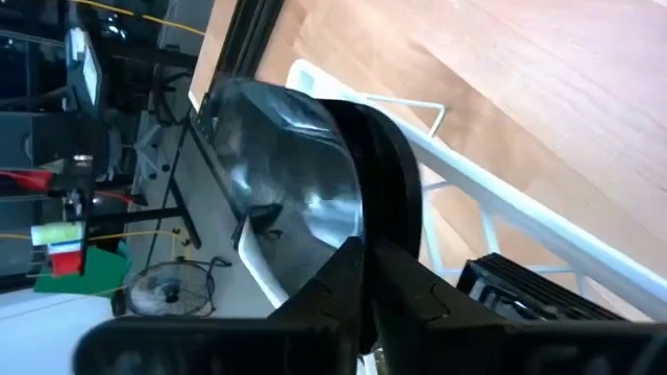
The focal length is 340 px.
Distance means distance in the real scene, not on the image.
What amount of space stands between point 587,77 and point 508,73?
0.164 feet

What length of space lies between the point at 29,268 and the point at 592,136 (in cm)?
523.2

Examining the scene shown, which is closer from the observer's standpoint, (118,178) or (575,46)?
(575,46)

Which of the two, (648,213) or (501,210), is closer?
(501,210)

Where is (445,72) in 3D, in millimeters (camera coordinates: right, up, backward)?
(92, 100, -282)

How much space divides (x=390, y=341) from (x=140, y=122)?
3510mm

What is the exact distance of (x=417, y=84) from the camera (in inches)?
11.90

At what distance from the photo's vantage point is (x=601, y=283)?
0.307 feet

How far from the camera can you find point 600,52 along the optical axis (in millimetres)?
210

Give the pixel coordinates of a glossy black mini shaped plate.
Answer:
(293,177)

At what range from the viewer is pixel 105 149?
1.858 meters

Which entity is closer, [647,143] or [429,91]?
[647,143]

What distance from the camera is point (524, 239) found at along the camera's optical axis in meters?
0.248

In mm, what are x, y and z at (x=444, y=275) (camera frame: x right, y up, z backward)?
(94, -74, -295)

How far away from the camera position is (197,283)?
8.287 feet

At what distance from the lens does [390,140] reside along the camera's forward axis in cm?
11.5

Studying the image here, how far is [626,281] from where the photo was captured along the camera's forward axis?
3.47 inches

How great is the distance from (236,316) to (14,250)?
2920mm
